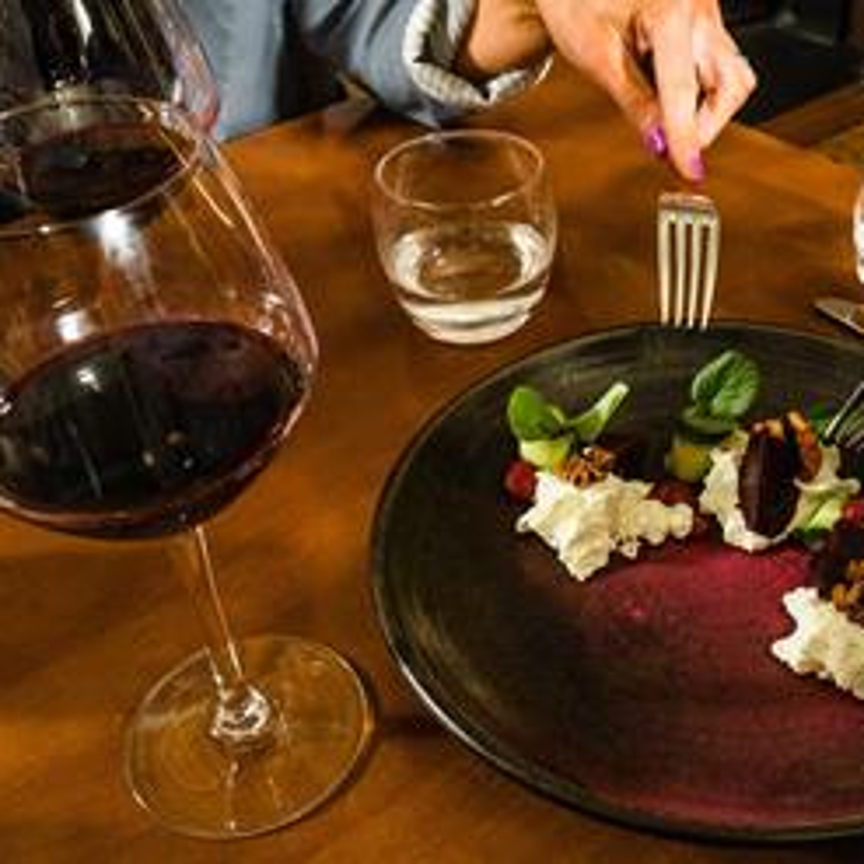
Measured across, the water glass seen at column 466, row 232 comes to 75 mm.
Of the water glass seen at column 466, row 232 and the dark ceramic plate, the one in front from the camera's view is the dark ceramic plate.
The glass of red wine seen at column 127, row 407 has a depth from the camera of 423 mm.
The actual distance between the glass of red wine seen at column 127, row 407 and the water glass seen at column 466, row 232 is close to 256 mm.
